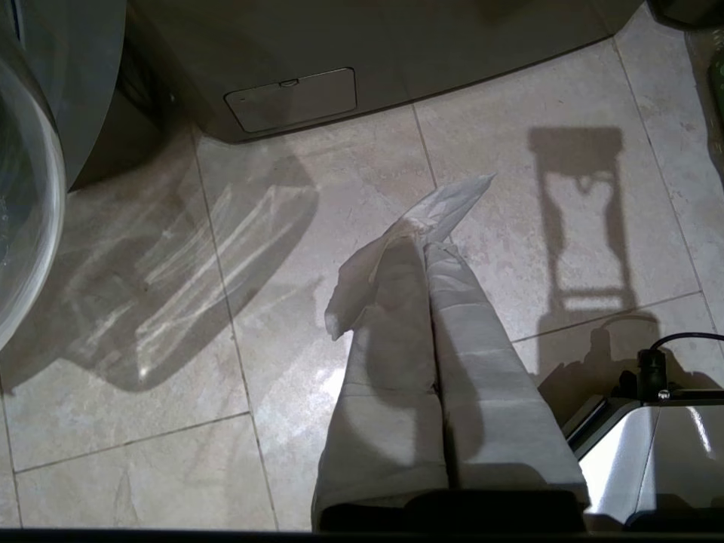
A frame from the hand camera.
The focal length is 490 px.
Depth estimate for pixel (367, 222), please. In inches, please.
about 26.9in

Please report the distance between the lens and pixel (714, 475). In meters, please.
about 0.399m

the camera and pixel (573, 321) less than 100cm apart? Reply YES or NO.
YES

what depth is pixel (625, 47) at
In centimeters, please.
about 71.8cm

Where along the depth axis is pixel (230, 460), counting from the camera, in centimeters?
about 63.5cm

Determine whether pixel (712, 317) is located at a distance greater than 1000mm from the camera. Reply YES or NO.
NO

